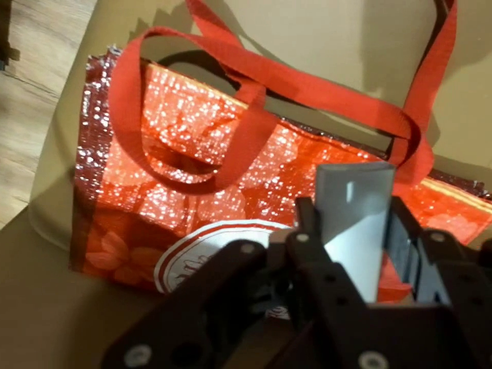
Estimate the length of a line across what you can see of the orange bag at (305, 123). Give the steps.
Real size: about 25.1 cm
Opposite edges: (77, 163), (432, 102)
Size in pixels = sqrt((432 - 77)^2 + (163 - 102)^2) = 360 px
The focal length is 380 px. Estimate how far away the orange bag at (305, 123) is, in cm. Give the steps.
Depth = focal length * real size / size in pixels = 380 * 25.1 / 360 = 26.5 cm
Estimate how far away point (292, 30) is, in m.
0.246
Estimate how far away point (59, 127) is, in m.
0.300
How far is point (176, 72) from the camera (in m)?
0.229
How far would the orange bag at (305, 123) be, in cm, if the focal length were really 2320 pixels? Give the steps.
Depth = focal length * real size / size in pixels = 2320 * 25.1 / 360 = 161.8 cm
